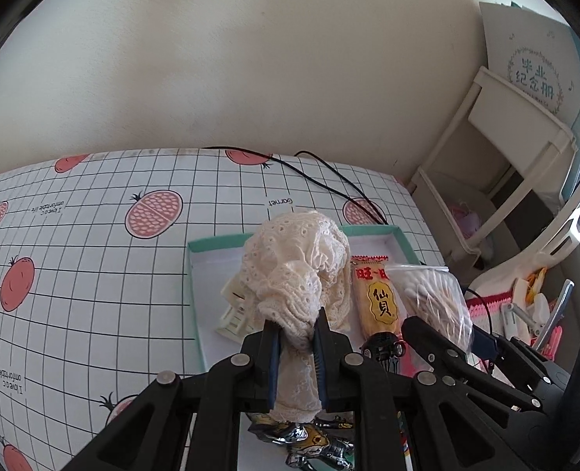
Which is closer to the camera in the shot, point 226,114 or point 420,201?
point 226,114

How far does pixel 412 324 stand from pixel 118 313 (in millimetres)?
225

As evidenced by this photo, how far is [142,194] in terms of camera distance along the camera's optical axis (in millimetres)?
237

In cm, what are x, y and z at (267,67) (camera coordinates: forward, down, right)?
(29.0, -24.9, -3.3)

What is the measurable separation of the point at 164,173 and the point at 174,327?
0.194m

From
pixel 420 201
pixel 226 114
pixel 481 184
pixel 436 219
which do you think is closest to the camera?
pixel 226 114

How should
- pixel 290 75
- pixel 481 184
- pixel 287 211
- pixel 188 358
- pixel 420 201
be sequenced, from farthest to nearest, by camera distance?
pixel 481 184 > pixel 420 201 > pixel 290 75 > pixel 287 211 > pixel 188 358

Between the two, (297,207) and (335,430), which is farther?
(297,207)

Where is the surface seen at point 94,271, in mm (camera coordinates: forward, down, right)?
(169, 29, -184)

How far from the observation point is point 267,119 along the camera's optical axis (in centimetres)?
35.9

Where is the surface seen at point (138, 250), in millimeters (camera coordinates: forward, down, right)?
(196, 12, -144)

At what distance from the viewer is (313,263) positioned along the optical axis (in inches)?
4.75

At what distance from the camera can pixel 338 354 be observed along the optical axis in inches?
3.17

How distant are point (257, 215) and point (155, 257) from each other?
0.116 m

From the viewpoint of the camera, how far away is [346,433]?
125 mm

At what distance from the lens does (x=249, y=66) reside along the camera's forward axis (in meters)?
0.284

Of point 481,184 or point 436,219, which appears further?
point 481,184

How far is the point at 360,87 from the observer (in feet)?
1.073

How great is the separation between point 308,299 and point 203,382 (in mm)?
57

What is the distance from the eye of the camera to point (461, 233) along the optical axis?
33.6 centimetres

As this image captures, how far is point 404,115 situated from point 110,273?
494mm

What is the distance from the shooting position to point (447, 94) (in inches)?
12.68
